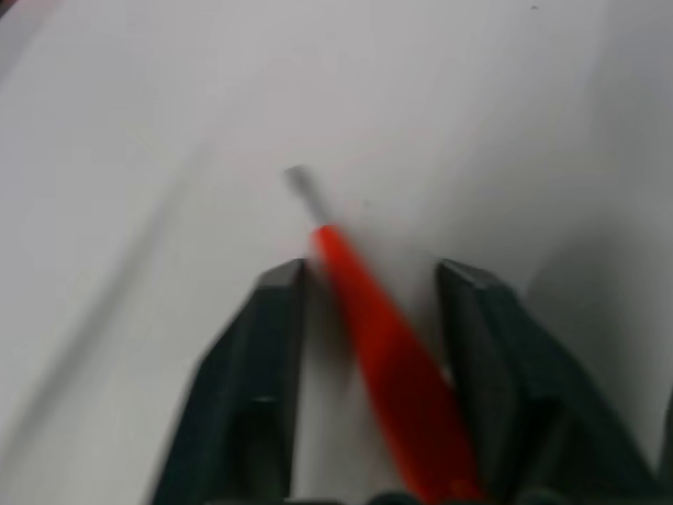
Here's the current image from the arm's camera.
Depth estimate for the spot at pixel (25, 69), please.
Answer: 12.7 centimeters.
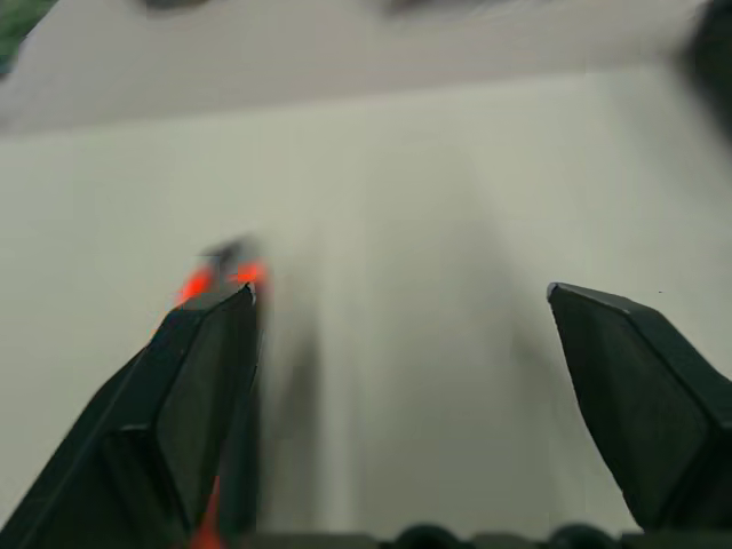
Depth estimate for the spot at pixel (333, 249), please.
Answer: 17.6 centimeters.
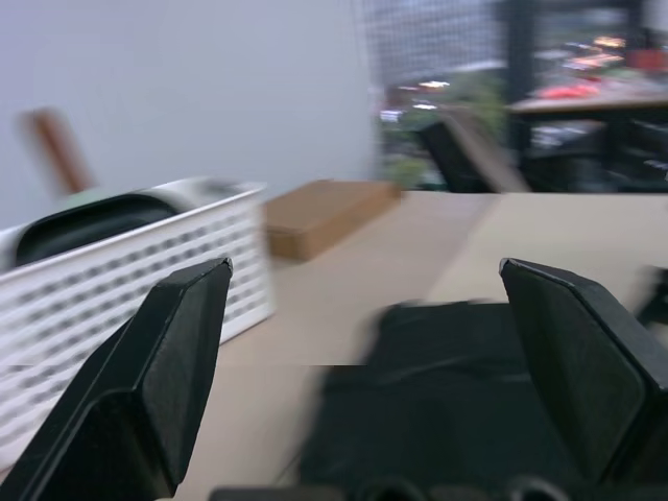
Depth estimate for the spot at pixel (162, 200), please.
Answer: 41.8 centimeters.
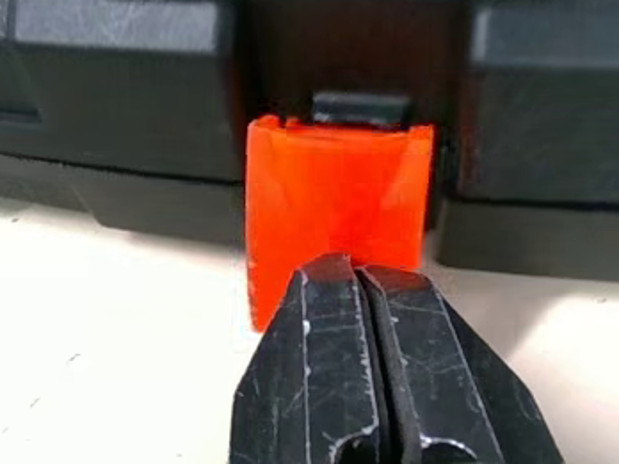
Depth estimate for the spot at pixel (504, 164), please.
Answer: 10.7 centimeters.
